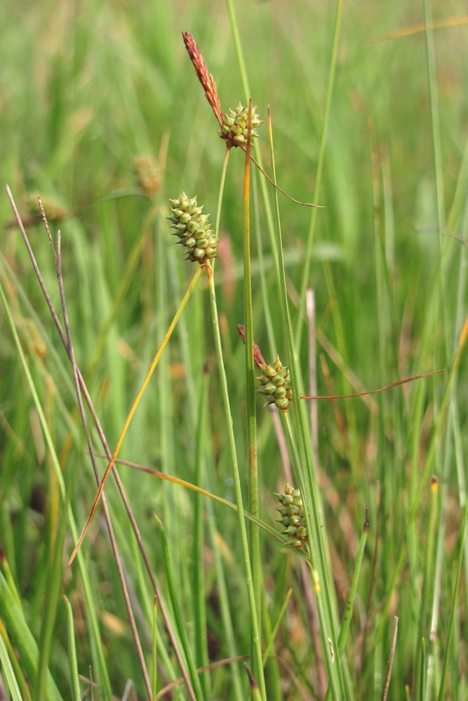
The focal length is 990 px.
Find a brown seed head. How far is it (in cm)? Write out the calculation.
Location: (203, 75)
Endpoints: (185, 31), (222, 125)
Size in the image = √((222 - 185)² + (125 - 31)²) = 101 px
True size ≈ 2.3 cm
Depth = focal length × true size / size in the image = 990 × 2.3 / 101 = 22.5 cm
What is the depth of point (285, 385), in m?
0.239
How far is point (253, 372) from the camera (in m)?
0.237
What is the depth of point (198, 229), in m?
0.222
